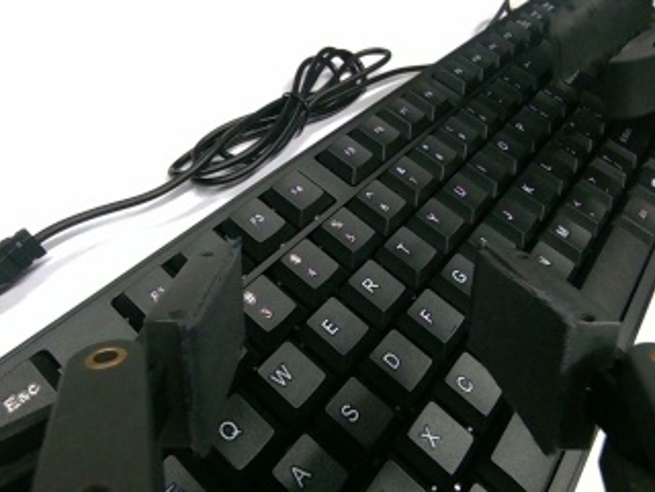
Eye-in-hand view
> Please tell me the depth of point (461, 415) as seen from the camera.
~11.8 centimetres
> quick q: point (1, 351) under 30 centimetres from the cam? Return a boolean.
true
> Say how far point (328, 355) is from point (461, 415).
~3.8 centimetres
